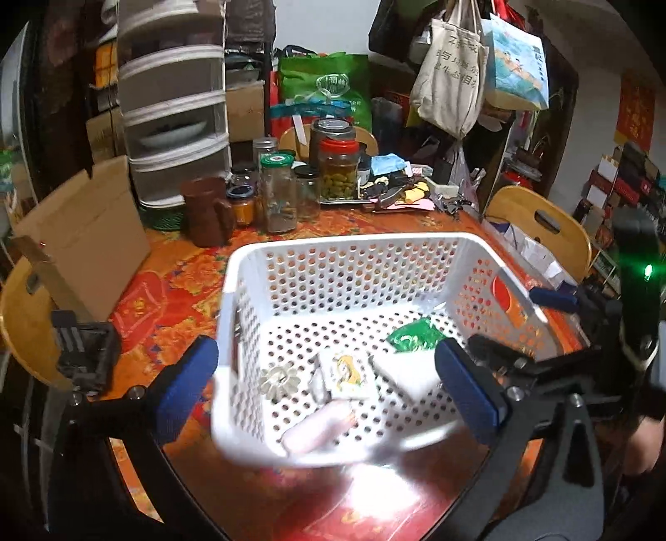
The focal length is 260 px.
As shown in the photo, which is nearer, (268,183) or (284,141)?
(268,183)

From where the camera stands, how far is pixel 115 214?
0.307m

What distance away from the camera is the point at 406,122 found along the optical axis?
0.999 meters

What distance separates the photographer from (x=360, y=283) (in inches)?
12.53

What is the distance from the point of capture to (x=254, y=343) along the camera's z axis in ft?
0.881

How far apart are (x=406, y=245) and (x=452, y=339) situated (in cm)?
20.8

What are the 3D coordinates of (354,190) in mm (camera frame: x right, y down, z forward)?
(66, -170, 573)

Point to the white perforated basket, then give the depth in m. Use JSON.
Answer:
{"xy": [346, 250], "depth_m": 0.284}

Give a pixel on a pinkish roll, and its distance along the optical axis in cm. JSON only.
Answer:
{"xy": [319, 427], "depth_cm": 20.4}

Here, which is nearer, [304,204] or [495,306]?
[495,306]

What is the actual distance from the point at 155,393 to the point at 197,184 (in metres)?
0.440

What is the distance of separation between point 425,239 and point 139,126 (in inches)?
21.56

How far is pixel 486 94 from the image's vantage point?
56.8 centimetres

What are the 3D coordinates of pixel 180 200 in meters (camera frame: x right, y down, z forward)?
(-0.297, -0.130, 0.453)

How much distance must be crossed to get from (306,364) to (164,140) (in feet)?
1.597

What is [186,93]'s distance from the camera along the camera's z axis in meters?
0.337

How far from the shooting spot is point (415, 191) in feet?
1.941

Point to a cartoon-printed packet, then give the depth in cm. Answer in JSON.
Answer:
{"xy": [348, 375], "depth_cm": 26.7}

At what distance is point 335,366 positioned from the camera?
27.6 cm

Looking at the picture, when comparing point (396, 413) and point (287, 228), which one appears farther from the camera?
point (287, 228)
